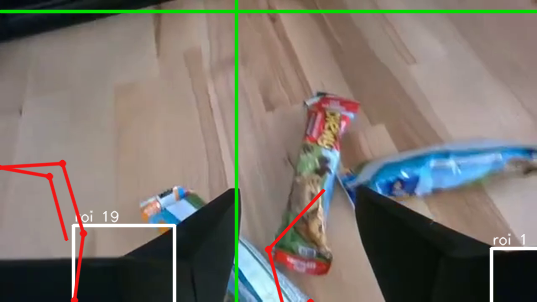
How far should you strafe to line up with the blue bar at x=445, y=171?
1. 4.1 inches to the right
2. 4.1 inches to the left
1.
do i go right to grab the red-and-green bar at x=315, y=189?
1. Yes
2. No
1.
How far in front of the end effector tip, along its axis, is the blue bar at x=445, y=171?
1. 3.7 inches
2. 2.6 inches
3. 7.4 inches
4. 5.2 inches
2.
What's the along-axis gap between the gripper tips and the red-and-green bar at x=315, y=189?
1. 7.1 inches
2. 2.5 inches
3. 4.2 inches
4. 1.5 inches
2.
